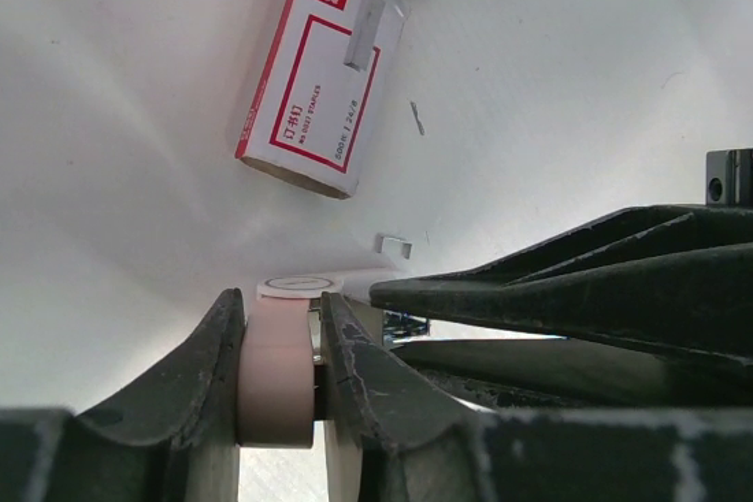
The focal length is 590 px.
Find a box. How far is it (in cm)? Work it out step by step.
Location: (341, 19)
Edges: (269, 56), (379, 92)
Apparent span = sqrt((379 - 269)^2 + (92 - 56)^2) = 116 px
Actual span ≈ 3.7 cm
Depth = focal length * actual span / apparent span = 590 * 3.7 / 116 = 18.8 cm
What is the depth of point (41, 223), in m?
0.159
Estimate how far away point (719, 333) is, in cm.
9.6
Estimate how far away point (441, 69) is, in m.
0.218
